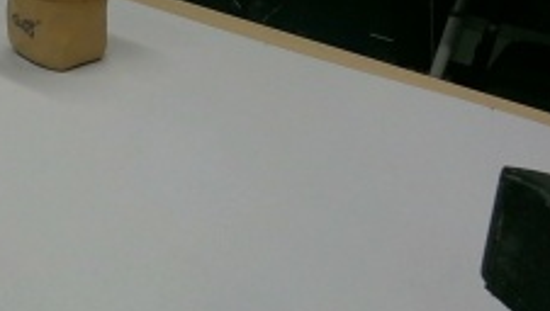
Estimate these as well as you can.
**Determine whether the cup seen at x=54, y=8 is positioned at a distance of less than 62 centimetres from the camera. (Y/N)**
Y

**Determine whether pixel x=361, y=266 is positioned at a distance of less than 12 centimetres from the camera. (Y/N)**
N

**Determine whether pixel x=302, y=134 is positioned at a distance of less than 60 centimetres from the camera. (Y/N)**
Y

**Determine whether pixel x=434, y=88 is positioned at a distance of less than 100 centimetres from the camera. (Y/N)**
Y

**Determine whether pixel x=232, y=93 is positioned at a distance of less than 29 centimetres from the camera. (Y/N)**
N

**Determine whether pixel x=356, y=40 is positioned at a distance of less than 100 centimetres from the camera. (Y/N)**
N

